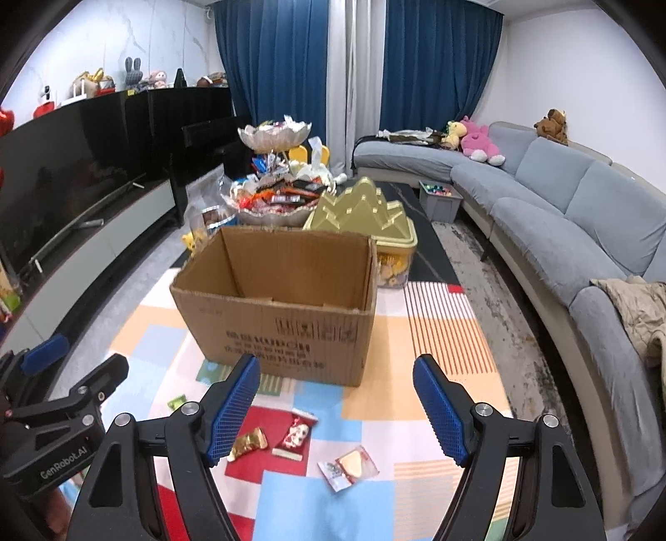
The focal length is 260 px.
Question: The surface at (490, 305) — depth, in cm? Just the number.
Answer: 101.8

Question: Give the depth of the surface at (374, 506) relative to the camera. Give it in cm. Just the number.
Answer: 20.2

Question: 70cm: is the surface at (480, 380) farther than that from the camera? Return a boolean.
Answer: False

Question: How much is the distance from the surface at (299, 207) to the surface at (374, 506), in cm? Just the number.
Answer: 55.4

